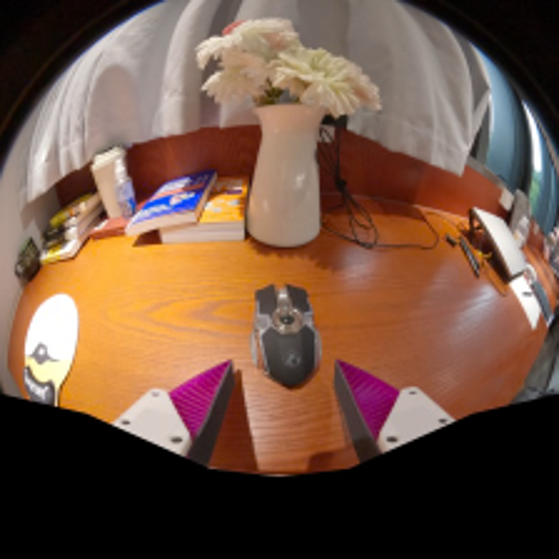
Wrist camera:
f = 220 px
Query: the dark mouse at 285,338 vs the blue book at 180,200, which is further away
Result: The blue book is the farther one.
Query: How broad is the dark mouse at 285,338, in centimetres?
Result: My estimate is 6.2 centimetres.
